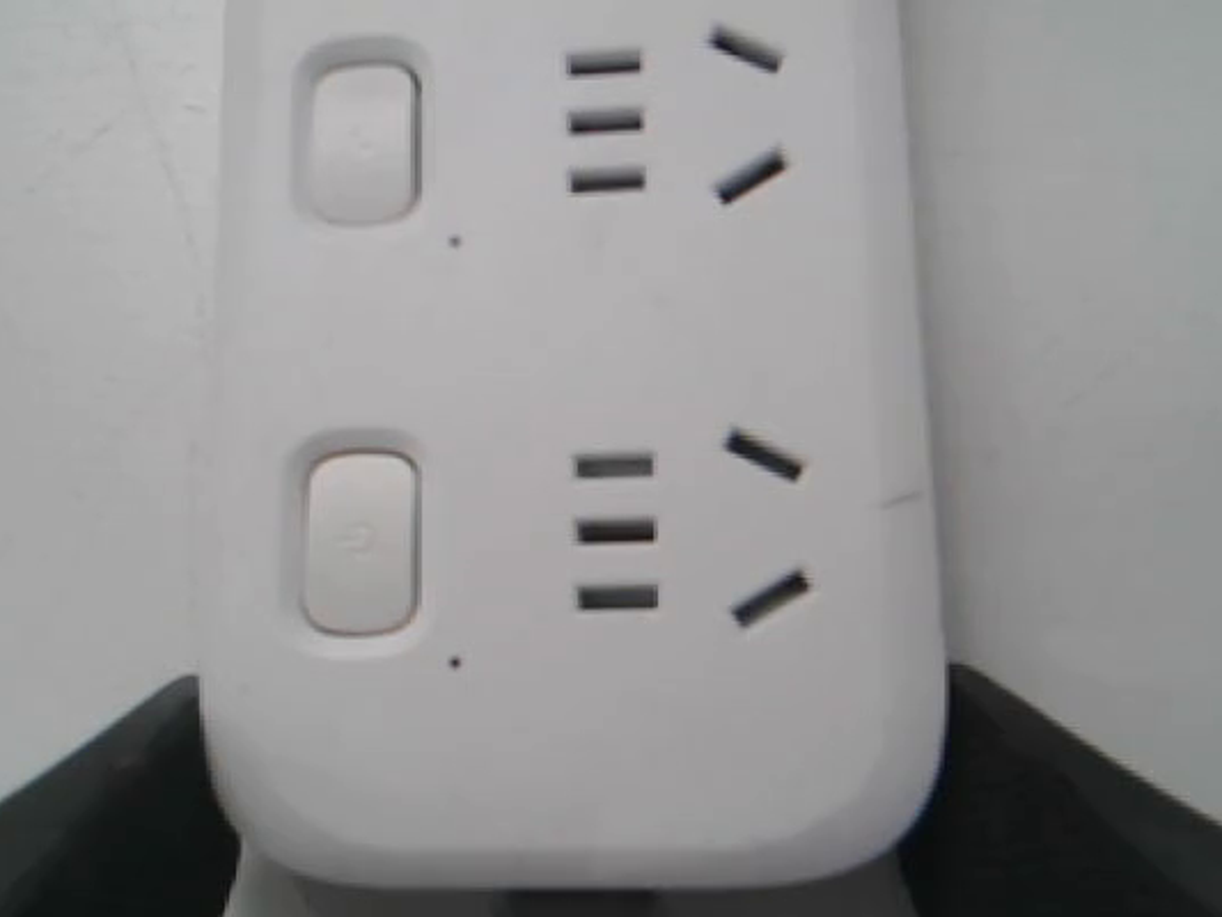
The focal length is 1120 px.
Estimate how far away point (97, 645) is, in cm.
13.7
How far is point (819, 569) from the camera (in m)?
0.09
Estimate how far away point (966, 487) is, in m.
0.13
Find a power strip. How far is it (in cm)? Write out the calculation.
Pixel: (569, 590)
Endpoints: (214, 443), (925, 443)
Apparent size = 925 - 214 = 711 px
Real size ~ 6.3 cm
Distance = focal length * real size / apparent size = 1120 * 6.3 / 711 = 9.9 cm
